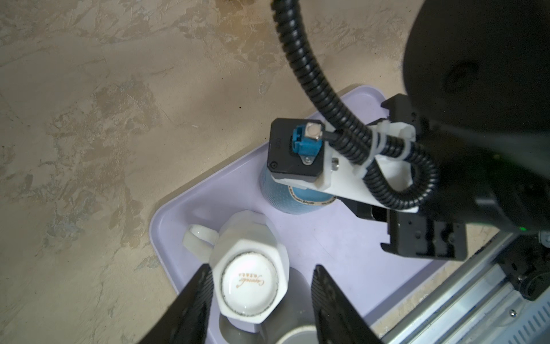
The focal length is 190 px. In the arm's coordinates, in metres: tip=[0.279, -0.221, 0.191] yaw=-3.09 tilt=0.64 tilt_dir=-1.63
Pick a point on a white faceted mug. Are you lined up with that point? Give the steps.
White faceted mug: at (245, 254)
Where the gripper would land if it went straight down: (260, 247)
Gap right in the picture ≈ -0.012 m
Gap up in the picture ≈ -0.004 m
Picture right, in the arm's axes = (cos(yaw), sin(yaw)) = (cos(-3.09), sin(-3.09)) = (-0.999, -0.052)
Picture up, in the arm's axes = (-sin(yaw), cos(yaw)) = (0.052, -0.999)
Move = gap right · picture right + gap up · picture up = -0.012 · (-0.999, -0.052) + (-0.004) · (0.052, -0.999) = (0.012, 0.005) m
Goal = tip + move = (0.279, -0.221) + (0.012, 0.005) = (0.291, -0.216) m
Distance to move = √(0.012² + 0.005²) = 0.013 m
Lined up (within 0.02 m)? 0.013 < 0.02, so yes
